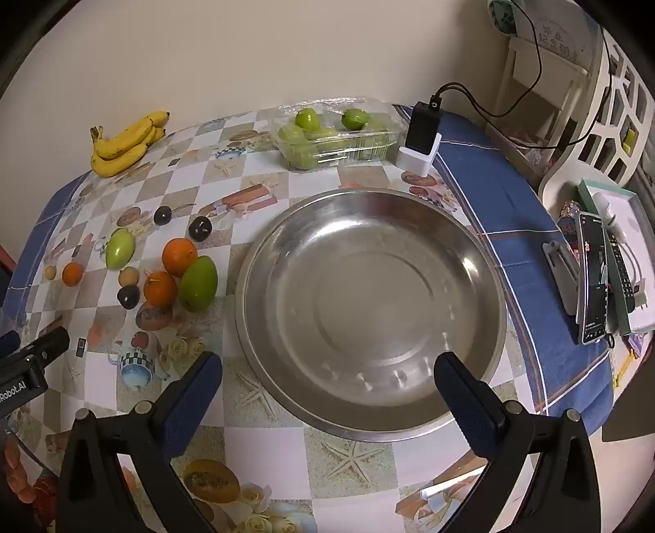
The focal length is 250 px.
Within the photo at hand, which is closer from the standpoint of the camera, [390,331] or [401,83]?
[390,331]

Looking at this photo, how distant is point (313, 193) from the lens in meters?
0.295

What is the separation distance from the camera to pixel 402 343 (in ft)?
0.673

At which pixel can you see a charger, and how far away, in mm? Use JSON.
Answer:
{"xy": [421, 127], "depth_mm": 264}

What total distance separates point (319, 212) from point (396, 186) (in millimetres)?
125

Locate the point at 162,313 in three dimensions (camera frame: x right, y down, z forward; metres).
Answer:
(-0.171, 0.033, 0.220)

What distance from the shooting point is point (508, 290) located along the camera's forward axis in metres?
0.226

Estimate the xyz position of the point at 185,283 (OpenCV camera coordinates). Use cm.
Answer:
(-12.7, 0.1, 20.0)

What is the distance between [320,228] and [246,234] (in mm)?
84

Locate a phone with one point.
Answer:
[593, 279]

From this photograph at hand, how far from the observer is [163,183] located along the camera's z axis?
0.326 metres

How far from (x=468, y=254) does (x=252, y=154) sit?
1.091 ft

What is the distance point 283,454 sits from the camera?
0.158m

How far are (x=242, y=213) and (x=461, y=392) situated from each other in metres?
0.284

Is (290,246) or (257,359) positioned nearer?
(257,359)

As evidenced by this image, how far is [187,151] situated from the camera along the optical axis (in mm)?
371

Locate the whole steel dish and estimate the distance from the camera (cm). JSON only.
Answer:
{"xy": [286, 328], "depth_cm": 21.2}

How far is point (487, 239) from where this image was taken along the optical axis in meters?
0.260

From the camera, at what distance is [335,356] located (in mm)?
201

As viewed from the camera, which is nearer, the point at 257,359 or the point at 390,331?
the point at 257,359
